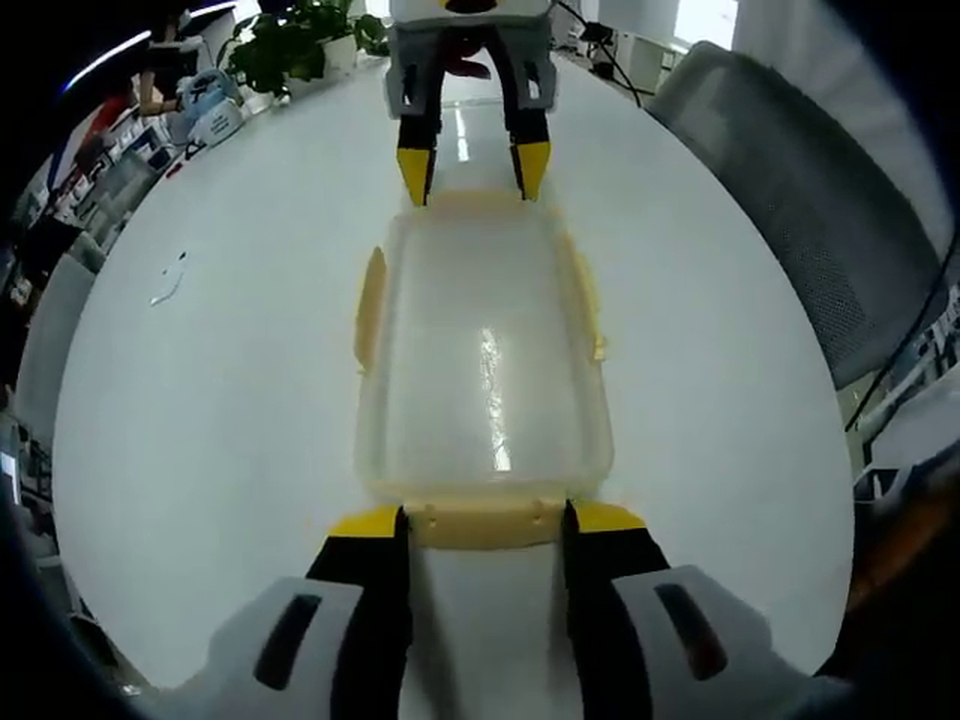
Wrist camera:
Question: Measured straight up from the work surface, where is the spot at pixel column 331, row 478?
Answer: 0.000 metres

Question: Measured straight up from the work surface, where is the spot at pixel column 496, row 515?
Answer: 0.016 metres

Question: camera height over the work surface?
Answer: 0.138 metres

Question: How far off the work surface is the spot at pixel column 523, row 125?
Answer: 0.055 metres

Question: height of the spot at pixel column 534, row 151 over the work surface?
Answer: 0.039 metres

